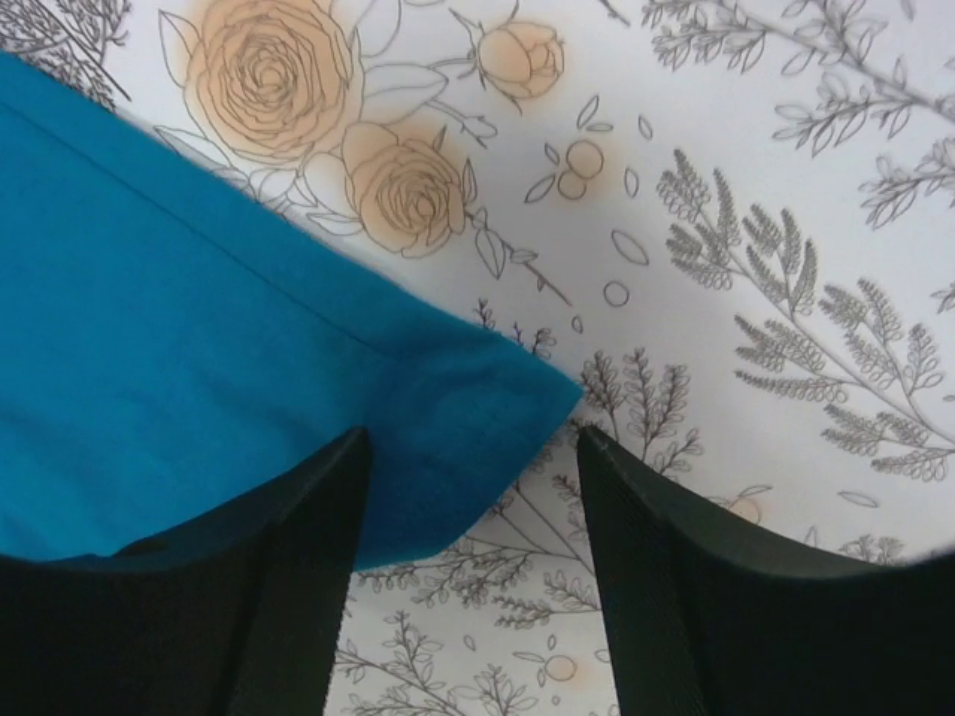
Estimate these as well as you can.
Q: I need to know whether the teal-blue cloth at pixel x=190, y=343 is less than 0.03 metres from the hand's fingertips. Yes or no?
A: no
